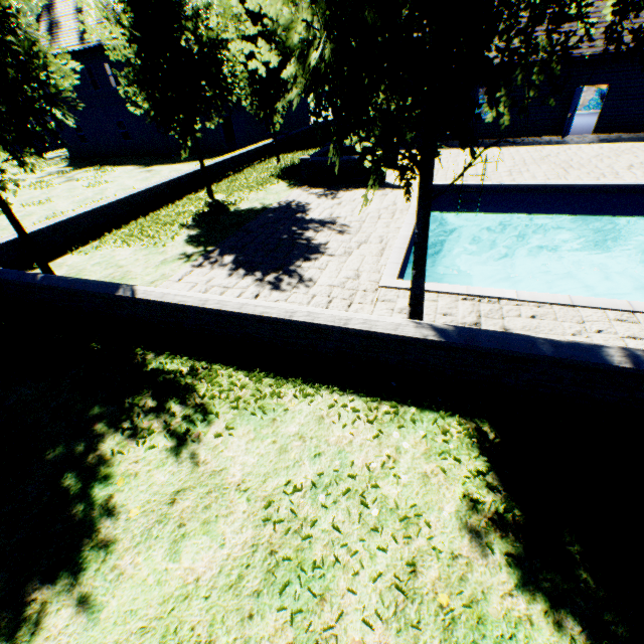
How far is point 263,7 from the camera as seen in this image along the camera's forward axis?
3.21m

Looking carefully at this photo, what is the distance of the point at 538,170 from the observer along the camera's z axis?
12.6 metres

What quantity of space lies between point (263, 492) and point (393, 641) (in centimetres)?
166

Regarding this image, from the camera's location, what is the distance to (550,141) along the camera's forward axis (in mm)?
16875

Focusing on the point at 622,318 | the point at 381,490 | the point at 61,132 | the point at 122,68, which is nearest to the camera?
the point at 381,490

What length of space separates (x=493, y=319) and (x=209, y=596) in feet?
17.4

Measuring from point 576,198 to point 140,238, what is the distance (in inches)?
571

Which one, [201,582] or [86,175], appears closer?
[201,582]

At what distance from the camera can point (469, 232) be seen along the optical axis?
12.8 m

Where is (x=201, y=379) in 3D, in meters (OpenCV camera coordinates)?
(-1.83, 0.88, 4.91)

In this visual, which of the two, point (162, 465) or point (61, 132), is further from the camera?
point (61, 132)

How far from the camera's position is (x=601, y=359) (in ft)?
11.5

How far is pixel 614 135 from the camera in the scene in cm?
1672

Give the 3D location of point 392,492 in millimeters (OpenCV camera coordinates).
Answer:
(735, 1768, 3338)

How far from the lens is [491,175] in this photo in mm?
12625

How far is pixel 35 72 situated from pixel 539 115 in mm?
21643

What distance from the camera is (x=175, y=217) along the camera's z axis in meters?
11.5

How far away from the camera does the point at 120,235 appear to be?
10492mm

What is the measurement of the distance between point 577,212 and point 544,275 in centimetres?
278

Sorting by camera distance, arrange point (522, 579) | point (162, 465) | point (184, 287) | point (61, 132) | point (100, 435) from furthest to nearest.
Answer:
point (61, 132) → point (184, 287) → point (100, 435) → point (162, 465) → point (522, 579)

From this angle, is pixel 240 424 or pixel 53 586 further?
pixel 240 424

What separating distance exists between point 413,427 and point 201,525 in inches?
100

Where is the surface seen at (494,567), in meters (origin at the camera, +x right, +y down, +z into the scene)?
(1.48, 2.11, 2.77)
